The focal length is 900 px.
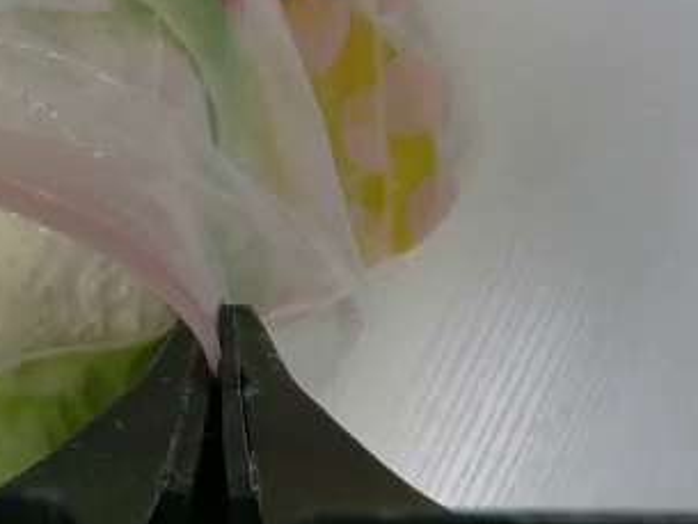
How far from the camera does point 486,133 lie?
0.336 meters

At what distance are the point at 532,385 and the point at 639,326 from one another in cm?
4.4

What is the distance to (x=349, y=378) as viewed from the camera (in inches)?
13.38

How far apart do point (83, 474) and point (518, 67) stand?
0.285m

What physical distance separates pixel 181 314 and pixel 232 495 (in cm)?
5.9

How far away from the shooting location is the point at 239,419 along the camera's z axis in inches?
3.80

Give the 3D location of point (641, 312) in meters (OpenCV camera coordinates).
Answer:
(0.105, 0.018, 0.340)

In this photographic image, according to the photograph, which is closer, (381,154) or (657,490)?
(381,154)

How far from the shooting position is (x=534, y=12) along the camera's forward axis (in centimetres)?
33.5

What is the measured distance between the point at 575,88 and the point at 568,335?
0.296 feet

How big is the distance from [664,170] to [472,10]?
91 mm

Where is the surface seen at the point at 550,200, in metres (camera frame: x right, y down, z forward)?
(0.073, -0.023, 0.338)

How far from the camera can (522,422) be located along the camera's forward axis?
34.2cm

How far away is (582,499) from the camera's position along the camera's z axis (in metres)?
0.343

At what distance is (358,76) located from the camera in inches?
12.42

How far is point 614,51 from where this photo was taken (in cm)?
33.6

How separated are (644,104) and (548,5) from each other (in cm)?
5.0

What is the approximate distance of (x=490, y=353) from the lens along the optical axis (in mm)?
340

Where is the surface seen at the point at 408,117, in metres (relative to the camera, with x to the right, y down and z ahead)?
(0.021, -0.052, 0.324)

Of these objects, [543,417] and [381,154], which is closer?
[381,154]
